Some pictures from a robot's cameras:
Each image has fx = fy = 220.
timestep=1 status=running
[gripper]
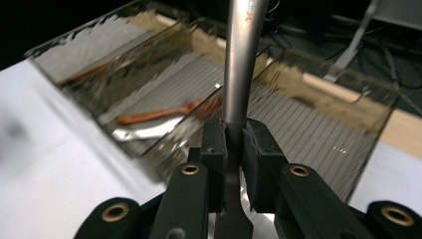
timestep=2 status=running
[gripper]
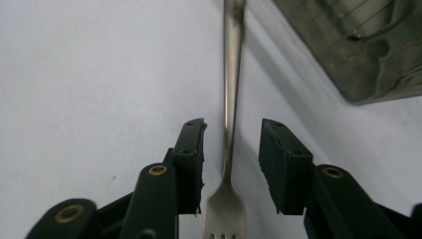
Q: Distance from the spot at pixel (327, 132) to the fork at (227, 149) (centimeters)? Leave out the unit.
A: 6.0
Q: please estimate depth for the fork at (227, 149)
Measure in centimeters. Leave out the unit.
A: 12.2
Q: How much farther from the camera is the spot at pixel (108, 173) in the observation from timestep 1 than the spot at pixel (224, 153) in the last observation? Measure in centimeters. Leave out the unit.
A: 17.5
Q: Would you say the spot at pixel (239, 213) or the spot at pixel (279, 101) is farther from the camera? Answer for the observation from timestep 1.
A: spot at pixel (279, 101)
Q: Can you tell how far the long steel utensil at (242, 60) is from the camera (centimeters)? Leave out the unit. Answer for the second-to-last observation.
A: 8.0
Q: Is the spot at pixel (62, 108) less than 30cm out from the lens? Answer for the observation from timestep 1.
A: Nope.
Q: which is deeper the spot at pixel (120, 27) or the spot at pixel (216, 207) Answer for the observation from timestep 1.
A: spot at pixel (120, 27)
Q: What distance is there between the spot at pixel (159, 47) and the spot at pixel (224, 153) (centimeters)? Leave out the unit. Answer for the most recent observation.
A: 7.3
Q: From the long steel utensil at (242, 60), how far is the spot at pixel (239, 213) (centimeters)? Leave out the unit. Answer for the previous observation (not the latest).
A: 6.4
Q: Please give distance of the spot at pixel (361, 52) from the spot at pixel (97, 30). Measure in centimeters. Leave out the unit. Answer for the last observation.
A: 14.0
